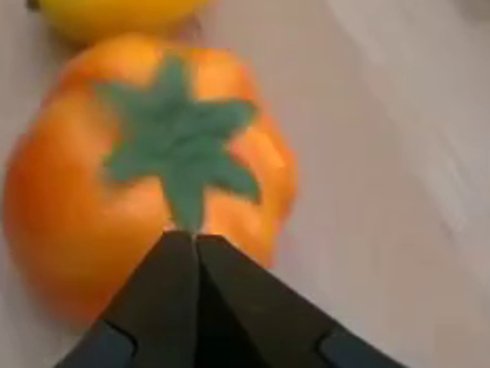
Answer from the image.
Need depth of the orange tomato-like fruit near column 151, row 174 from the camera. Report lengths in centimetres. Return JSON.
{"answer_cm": 16.1}
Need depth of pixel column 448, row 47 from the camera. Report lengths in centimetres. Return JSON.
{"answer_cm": 25.9}
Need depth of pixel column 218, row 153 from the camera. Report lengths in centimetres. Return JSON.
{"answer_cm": 16.6}
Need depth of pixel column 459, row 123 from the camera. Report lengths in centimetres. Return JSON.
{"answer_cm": 25.1}
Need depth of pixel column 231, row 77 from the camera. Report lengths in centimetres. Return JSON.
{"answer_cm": 17.7}
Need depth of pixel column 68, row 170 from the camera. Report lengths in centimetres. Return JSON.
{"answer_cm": 15.9}
